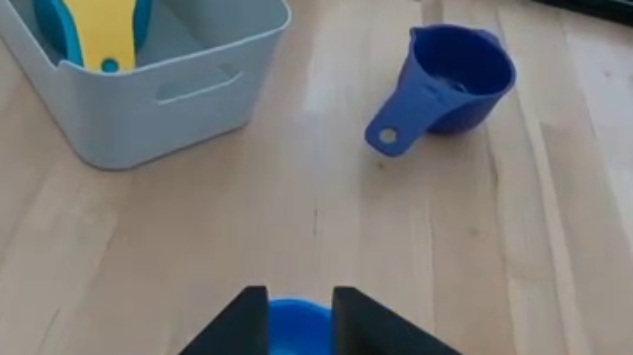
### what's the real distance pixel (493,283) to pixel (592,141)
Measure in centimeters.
19 centimetres

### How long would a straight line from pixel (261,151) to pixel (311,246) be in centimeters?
8 centimetres

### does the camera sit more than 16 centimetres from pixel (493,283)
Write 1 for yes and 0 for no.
1

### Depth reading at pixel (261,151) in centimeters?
37 centimetres

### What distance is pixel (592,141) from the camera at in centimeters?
48 centimetres

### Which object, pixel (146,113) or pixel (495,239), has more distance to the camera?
pixel (495,239)

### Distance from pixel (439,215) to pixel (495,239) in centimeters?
4 centimetres

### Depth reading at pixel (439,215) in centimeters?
38 centimetres

